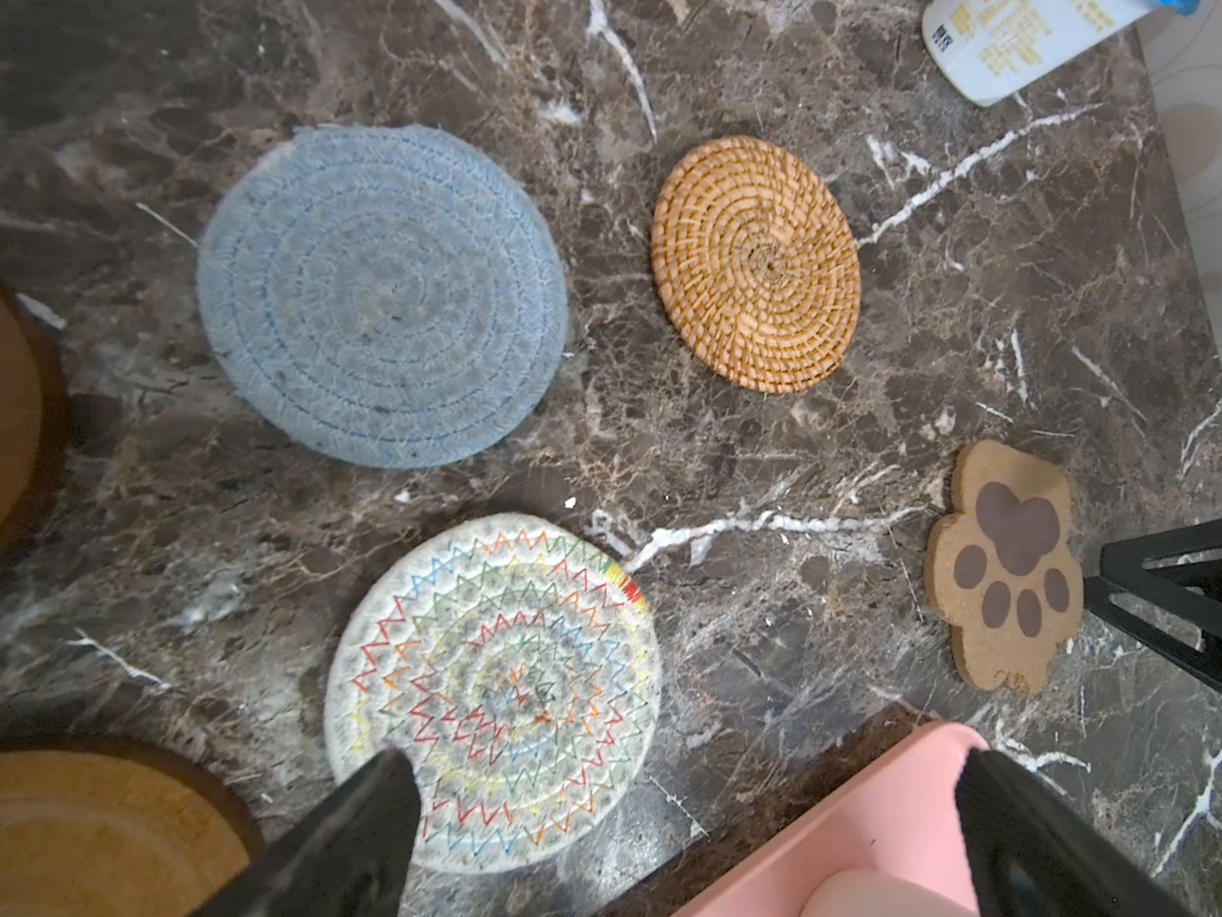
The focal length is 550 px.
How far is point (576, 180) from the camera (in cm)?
21.3
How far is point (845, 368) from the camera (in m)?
0.26
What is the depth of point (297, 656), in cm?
16.5
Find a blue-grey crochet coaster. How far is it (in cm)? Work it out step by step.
Pixel: (381, 294)
Edges: (380, 128), (383, 468)
Apparent span = √((383 - 380)² + (468 - 128)²) = 340 px
True span ≈ 10.4 cm
Depth = focal length × true span / apparent span = 550 × 10.4 / 340 = 16.8 cm
